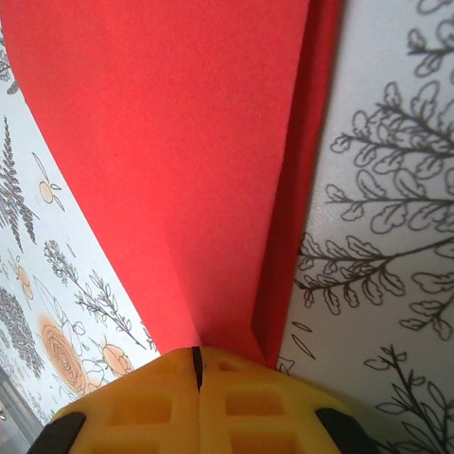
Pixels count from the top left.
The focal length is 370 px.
**Question:** Please report the up or down distance, in the wrist camera image, between the gripper's pointing line and the red sheet at x=160, y=99. No need to be exact.
**Answer:** up: 6 centimeters

**Question:** After a 1.9 centimeters push forward along its pointing axis, is the end effector still shy of the red sheet at x=160, y=99?
**Answer:** no

